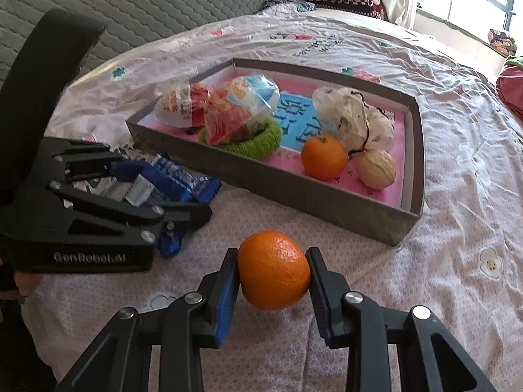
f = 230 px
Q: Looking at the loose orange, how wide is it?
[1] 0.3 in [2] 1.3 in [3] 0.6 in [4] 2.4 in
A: 2
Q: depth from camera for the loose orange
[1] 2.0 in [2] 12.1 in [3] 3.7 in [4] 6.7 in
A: 3
